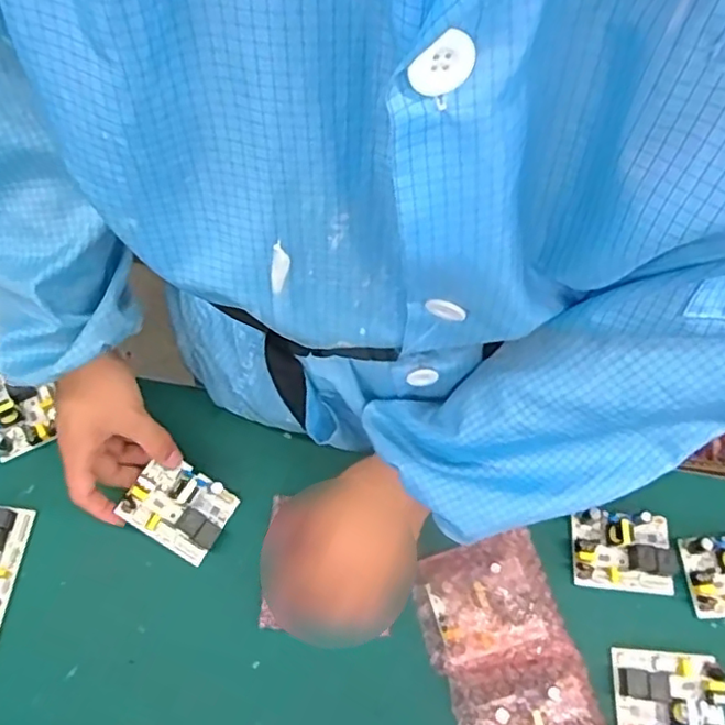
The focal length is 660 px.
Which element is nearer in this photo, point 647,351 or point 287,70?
point 287,70

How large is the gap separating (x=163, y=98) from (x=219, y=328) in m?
0.252

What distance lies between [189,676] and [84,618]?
95 millimetres

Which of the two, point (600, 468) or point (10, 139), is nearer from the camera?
point (10, 139)

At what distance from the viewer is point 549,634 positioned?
20.59 inches

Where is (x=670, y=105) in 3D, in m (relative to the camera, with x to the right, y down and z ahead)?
(0.095, -0.079, 0.210)

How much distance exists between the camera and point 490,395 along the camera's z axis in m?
0.394

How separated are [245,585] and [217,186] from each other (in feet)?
1.204

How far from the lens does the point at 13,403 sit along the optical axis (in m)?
0.556

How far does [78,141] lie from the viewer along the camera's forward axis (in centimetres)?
25.4

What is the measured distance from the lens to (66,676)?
0.491 metres

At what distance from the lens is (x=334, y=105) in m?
0.245

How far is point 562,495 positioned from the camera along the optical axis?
41.3 cm

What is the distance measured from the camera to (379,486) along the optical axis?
0.477 metres

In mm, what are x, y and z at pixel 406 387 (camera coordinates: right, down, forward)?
(28, 17, 439)

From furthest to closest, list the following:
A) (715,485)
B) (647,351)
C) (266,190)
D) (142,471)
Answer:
(715,485) → (142,471) → (647,351) → (266,190)

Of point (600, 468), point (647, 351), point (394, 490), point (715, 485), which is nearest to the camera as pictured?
point (647, 351)

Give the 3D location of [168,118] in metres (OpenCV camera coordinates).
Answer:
(-0.072, -0.090, 0.243)

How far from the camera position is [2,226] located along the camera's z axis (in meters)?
0.418

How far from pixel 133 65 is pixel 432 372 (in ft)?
0.847

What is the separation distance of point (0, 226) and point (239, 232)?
0.729 feet

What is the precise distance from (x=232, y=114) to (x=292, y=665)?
43.0 centimetres

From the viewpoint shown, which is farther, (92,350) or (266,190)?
(92,350)
